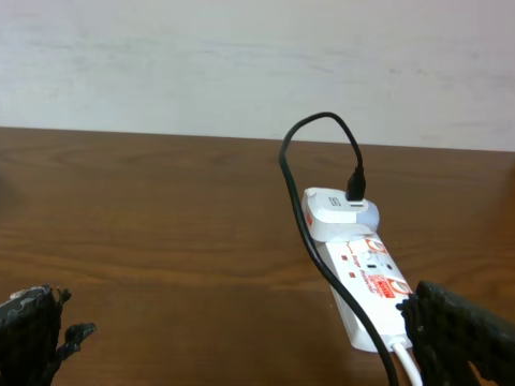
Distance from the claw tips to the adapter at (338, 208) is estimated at 26.3 centimetres.
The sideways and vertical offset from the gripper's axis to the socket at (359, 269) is 11.7 centimetres right and 12.1 centimetres down.
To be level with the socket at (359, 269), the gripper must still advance 18.2 centimetres.
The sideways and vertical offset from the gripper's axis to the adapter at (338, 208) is 10.5 centimetres right and 8.3 centimetres down.
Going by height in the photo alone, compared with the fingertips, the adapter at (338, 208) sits higher.
